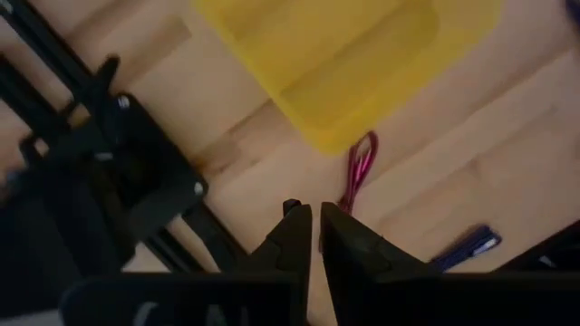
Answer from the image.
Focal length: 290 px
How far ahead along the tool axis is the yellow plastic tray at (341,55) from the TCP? 9 in.
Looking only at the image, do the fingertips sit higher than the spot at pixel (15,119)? No.
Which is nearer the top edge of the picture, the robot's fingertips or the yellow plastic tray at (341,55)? The yellow plastic tray at (341,55).
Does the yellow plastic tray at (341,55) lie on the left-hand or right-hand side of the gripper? Right.
